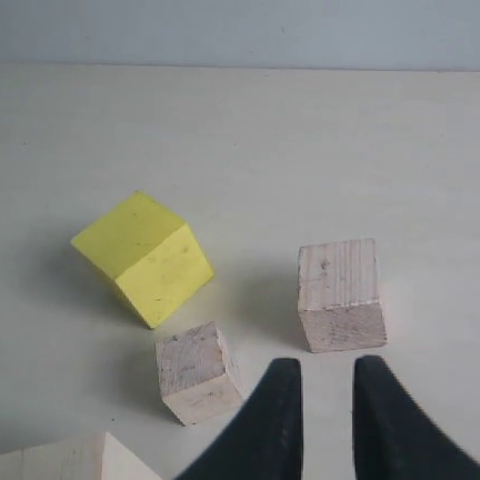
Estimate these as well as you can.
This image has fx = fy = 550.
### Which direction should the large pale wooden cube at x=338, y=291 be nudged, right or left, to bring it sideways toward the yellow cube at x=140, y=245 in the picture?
left

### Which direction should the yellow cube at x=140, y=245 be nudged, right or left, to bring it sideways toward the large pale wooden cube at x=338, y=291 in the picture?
right

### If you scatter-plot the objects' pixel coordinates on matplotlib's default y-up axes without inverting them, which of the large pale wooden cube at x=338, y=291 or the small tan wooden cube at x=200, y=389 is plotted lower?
the large pale wooden cube

